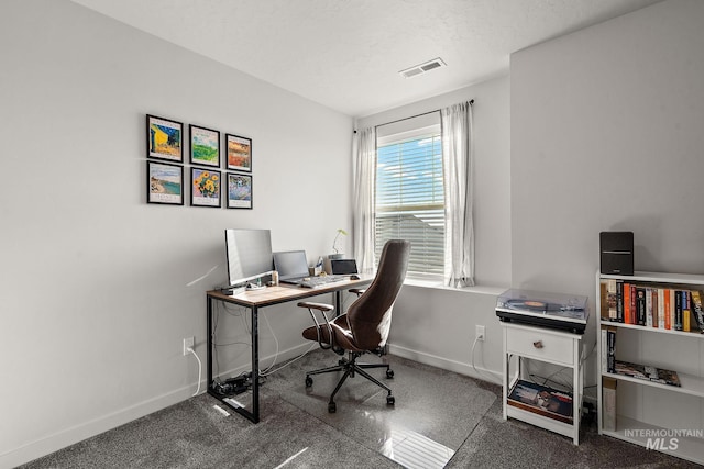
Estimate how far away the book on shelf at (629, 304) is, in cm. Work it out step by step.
Opposite edges: (626, 283), (628, 324)
Actual span: about 23.6 cm
Span in the image = sqrt((628 - 626)^2 + (324 - 283)^2) = 41 px
Focal length: about 340 px
Depth = focal length * actual span / span in the image = 340 * 23.6 / 41 = 195.7 cm
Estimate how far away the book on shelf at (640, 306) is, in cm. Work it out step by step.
Opposite edges: (641, 288), (641, 325)
Actual span: about 21.3 cm
Span in the image = 325 - 288 = 37 px
Depth = focal length * actual span / span in the image = 340 * 21.3 / 37 = 195.7 cm
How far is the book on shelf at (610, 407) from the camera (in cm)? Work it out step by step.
Opposite edges: (609, 377), (609, 431)
Actual span: about 32.3 cm
Span in the image = 431 - 377 = 54 px
Depth = focal length * actual span / span in the image = 340 * 32.3 / 54 = 203.4 cm
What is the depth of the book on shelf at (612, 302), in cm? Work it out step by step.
Opposite edges: (611, 279), (612, 320)
Actual span: about 24.4 cm
Span in the image = sqrt((612 - 611)^2 + (320 - 279)^2) = 41 px
Depth = focal length * actual span / span in the image = 340 * 24.4 / 41 = 202.3 cm
